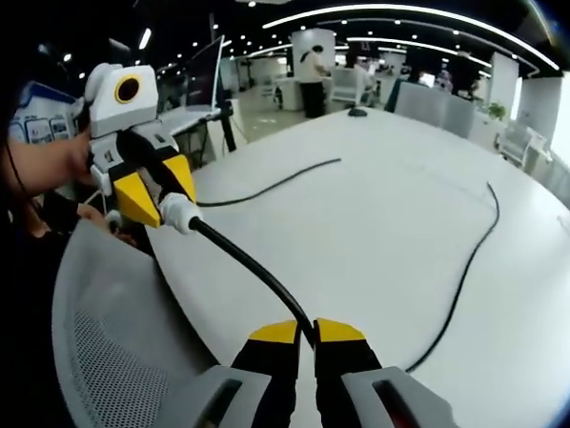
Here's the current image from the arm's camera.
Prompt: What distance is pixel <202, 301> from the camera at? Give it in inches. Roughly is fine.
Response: about 10 inches

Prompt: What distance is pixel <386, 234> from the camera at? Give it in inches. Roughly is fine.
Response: about 12 inches

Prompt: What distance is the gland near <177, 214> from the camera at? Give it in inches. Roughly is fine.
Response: about 4 inches

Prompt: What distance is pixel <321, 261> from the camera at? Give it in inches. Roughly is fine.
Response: about 11 inches

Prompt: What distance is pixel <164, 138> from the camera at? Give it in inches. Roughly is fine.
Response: about 6 inches

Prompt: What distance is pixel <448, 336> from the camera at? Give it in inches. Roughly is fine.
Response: about 6 inches

